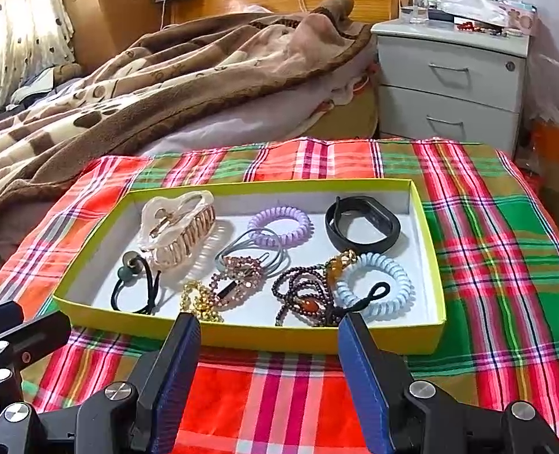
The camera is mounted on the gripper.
* **estimated depth of the grey nightstand at (454, 89):** 749 mm.
* **estimated depth of point (92, 404):** 67 mm.
* **estimated depth of the yellow-rimmed tray at (252, 340):** 205 mm.
* **estimated depth of the plaid cloth at (269, 423):** 179 mm.
* **estimated depth of the pale blue coil at (403, 290):** 231 mm.
* **estimated depth of point (558, 214):** 882 mm.
